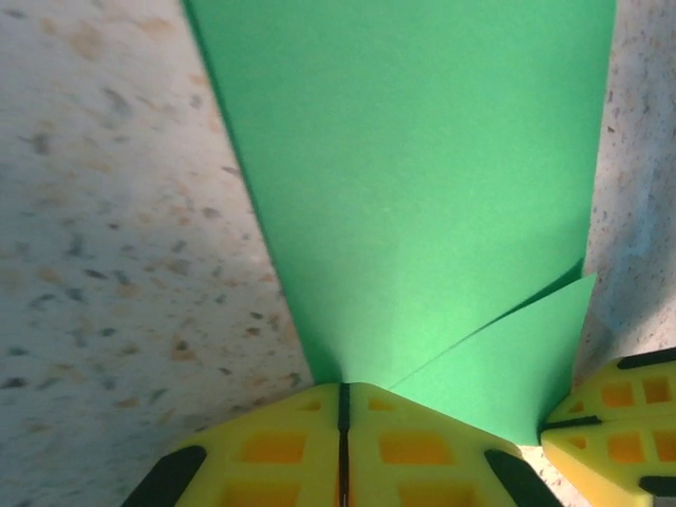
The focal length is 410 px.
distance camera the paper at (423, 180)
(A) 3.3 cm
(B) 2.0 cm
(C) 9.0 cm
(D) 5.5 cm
(C) 9.0 cm
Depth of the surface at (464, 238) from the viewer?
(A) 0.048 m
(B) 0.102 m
(B) 0.102 m
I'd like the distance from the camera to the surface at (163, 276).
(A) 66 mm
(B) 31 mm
(A) 66 mm
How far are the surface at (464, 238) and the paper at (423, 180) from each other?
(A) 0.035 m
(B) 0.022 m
(B) 0.022 m
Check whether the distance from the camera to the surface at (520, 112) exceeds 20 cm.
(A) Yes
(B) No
(B) No
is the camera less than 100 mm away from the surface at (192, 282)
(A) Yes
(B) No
(A) Yes
